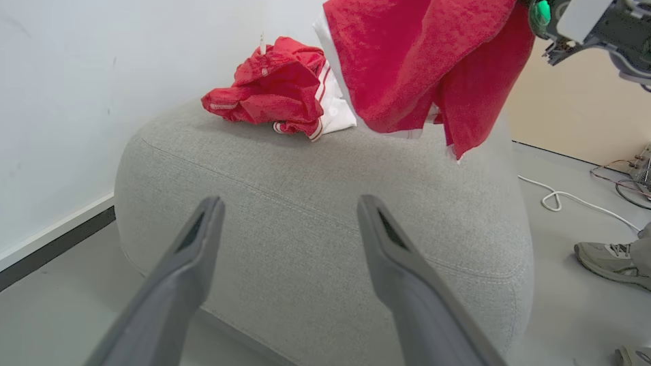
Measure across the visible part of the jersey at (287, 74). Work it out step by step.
Actual size ≈ 12.5 cm
Edges: (274, 130), (296, 40)
Size in pixels = √((296 − 274)² + (130 − 40)²) = 93 px
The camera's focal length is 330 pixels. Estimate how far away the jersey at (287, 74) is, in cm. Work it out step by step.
Distance = focal length × actual size ÷ size in pixels = 330 × 12.5 ÷ 93 = 44.4 cm
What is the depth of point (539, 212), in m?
1.03
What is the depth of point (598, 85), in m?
1.24
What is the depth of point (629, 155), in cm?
129.7
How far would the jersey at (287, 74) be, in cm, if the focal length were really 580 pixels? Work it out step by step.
Distance = focal length × actual size ÷ size in pixels = 580 × 12.5 ÷ 93 = 78.0 cm
